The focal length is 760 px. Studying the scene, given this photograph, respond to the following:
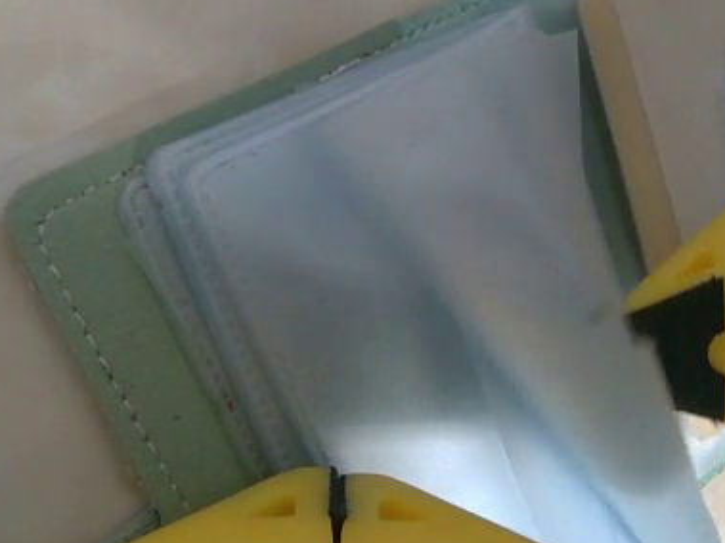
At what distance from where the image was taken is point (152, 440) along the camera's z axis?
0.093 m

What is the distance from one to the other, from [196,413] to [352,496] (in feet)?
0.079

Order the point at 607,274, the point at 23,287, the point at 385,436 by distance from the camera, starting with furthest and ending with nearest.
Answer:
the point at 607,274 > the point at 385,436 > the point at 23,287

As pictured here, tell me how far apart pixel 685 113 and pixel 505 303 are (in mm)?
54

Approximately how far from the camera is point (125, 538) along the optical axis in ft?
0.301

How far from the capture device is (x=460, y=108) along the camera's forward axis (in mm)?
111

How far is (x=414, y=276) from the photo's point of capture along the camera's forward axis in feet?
0.354

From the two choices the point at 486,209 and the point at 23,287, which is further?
the point at 486,209

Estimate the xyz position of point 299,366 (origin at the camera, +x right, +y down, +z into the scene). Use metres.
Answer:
(-0.008, 0.012, 0.101)

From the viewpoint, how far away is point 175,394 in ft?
0.307

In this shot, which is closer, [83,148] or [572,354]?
[83,148]

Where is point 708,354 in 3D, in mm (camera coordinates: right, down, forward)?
(49, 12, 109)

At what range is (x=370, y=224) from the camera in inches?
4.10

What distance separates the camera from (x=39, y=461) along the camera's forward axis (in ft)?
0.281

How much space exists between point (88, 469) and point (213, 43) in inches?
2.15

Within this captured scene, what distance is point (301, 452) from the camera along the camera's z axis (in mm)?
102

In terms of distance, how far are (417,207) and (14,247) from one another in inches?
2.11

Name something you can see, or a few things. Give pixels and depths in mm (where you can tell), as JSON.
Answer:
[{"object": "open card holder", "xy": [96, 324], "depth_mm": 88}, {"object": "clear sleeve", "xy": [461, 251]}]
